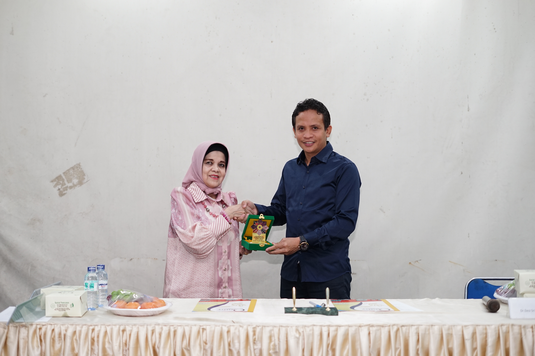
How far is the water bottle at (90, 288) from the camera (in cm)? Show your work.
Edges: (91, 266), (91, 310)
Physical size ≈ 18.0 cm
Size in pixels = 310 - 266 = 44 px
Focal length ≈ 740 px
Distance from the camera = focal length * physical size / size in pixels = 740 * 18.0 / 44 = 302.7 cm
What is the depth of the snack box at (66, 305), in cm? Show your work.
Edges: (45, 303), (86, 303)
Physical size ≈ 16.4 cm
Size in pixels = 86 - 45 = 41 px
Distance from the camera = focal length * physical size / size in pixels = 740 * 16.4 / 41 = 296.0 cm
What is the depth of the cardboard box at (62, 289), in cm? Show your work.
Edges: (40, 307), (84, 287)
Physical size ≈ 20.0 cm
Size in pixels = sqrt((84 - 40)^2 + (307 - 287)^2) = 48 px
Distance from the camera = focal length * physical size / size in pixels = 740 * 20.0 / 48 = 308.3 cm
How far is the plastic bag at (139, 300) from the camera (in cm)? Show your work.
Edges: (107, 299), (164, 301)
Physical size ≈ 22.9 cm
Size in pixels = sqrt((164 - 107)^2 + (301 - 299)^2) = 57 px
Distance from the camera = focal length * physical size / size in pixels = 740 * 22.9 / 57 = 297.3 cm
